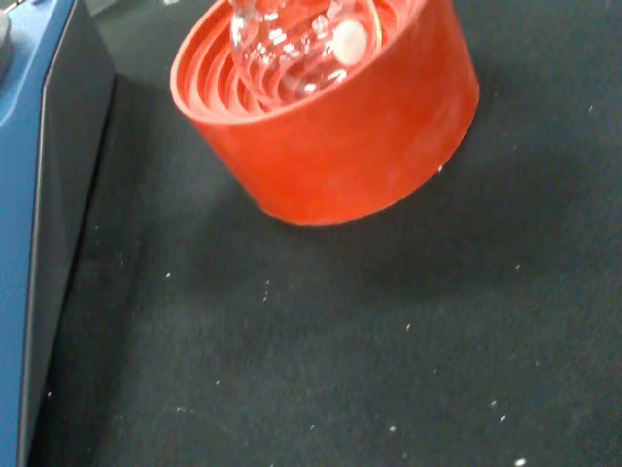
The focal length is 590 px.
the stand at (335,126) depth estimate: 0.17 metres
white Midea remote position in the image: no white Midea remote in this image
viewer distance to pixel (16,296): 0.19 metres
